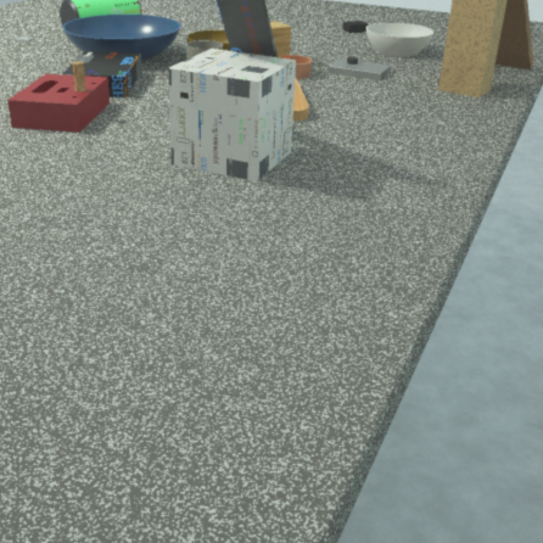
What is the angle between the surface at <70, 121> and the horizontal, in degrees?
90 deg.
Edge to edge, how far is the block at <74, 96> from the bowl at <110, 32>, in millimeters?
141 mm.
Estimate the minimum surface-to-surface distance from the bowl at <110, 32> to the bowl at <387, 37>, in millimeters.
292 mm.
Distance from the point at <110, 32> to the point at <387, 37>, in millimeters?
435 mm.
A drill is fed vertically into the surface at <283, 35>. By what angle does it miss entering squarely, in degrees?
90 deg.
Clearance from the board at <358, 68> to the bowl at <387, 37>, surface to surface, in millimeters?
75 mm.
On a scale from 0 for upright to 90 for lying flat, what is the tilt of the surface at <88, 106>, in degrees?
0 deg.
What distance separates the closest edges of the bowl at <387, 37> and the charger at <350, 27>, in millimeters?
92 mm.
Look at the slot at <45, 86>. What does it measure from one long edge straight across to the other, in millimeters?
17 mm.
